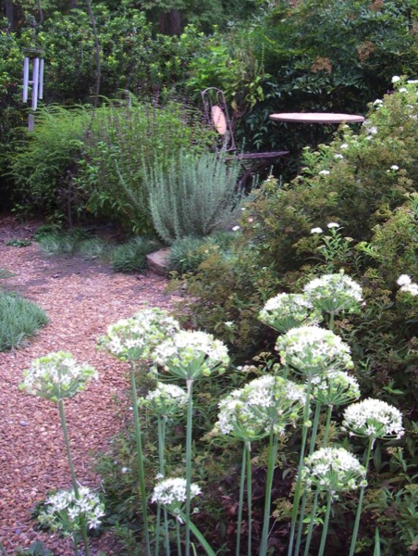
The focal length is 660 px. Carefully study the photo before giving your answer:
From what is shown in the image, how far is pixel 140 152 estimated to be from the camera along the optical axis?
20.5 ft

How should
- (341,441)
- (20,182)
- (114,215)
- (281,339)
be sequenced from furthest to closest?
(20,182) > (114,215) > (341,441) > (281,339)

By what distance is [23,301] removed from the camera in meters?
4.69

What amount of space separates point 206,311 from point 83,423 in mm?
855

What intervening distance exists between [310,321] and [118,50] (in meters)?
8.04

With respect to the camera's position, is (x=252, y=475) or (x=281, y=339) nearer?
(x=281, y=339)

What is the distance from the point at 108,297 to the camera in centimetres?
513

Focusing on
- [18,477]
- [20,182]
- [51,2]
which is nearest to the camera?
[18,477]

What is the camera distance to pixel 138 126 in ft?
20.7

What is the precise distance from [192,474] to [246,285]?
108cm

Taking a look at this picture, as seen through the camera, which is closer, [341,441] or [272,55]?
[341,441]

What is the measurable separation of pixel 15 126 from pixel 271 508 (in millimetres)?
7265

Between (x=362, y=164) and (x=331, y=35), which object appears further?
(x=331, y=35)

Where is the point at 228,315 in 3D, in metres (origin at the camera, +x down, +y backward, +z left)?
(0.17, -2.91, -0.09)

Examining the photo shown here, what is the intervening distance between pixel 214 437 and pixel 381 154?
5.18ft

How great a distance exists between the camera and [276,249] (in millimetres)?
3023

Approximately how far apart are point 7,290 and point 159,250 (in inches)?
54.9

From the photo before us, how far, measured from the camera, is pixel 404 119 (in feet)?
11.4

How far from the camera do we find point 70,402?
11.3 feet

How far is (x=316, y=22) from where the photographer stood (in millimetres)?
8320

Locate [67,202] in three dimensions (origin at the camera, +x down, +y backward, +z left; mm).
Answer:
(-836, -7301, 1575)

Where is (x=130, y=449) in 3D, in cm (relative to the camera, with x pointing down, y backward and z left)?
(66, -252, 30)

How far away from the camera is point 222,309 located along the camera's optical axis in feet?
9.58
